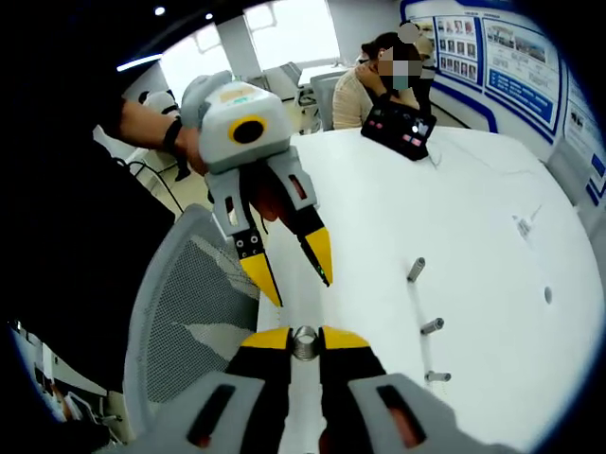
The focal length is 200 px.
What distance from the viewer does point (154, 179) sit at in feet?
9.288

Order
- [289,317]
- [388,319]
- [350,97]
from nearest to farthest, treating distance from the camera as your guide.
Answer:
1. [388,319]
2. [289,317]
3. [350,97]

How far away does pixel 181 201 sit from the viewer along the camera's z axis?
2050mm

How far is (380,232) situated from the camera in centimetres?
34.1

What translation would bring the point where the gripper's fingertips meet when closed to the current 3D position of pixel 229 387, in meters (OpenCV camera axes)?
(-0.029, -0.012, -0.079)

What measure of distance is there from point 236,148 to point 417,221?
0.335 m

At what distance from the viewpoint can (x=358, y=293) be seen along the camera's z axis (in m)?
0.282

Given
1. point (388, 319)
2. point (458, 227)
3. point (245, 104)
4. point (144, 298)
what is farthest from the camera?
point (458, 227)

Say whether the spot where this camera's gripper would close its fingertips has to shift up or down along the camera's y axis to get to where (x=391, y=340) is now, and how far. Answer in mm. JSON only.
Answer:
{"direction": "down", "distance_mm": 85}

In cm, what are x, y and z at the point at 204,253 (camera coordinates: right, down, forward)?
(-16.4, 3.0, 28.8)

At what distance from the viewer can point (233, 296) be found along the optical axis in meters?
0.326

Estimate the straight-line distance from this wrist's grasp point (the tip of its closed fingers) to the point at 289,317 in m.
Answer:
0.170

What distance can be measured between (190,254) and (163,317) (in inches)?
4.17

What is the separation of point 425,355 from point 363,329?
10.3cm

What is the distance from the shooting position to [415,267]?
0.242 meters

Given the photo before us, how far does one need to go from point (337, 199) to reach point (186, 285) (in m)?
0.330

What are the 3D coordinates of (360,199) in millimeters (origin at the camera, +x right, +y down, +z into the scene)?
(112, -73, 399)

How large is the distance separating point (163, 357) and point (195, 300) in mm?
109

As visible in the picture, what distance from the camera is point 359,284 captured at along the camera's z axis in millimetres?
291

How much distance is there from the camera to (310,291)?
11.82 inches

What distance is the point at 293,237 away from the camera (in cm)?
37.2

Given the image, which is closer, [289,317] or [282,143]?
[282,143]

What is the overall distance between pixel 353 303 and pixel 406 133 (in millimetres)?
464

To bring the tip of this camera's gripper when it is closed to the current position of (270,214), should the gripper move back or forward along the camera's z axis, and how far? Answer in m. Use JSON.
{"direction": "forward", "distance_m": 0.065}

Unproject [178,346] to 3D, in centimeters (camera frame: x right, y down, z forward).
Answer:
(-18.7, 16.4, 21.1)

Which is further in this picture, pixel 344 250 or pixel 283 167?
pixel 344 250

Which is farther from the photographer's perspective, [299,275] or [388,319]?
[299,275]
